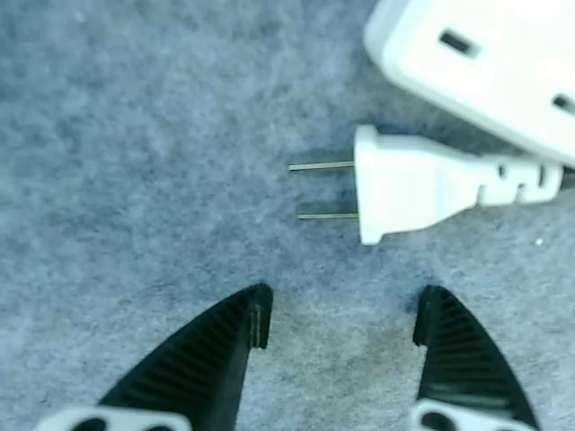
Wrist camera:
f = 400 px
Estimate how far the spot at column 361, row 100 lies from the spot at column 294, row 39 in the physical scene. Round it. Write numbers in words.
two centimetres
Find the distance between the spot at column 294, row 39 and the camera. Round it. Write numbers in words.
nine centimetres
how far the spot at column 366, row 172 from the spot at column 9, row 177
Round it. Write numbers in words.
nine centimetres
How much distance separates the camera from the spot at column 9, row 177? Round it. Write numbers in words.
ten centimetres
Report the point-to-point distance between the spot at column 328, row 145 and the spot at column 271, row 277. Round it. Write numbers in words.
five centimetres
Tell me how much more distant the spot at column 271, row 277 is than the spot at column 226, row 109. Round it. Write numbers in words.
three centimetres
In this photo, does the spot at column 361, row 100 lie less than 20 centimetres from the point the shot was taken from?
yes
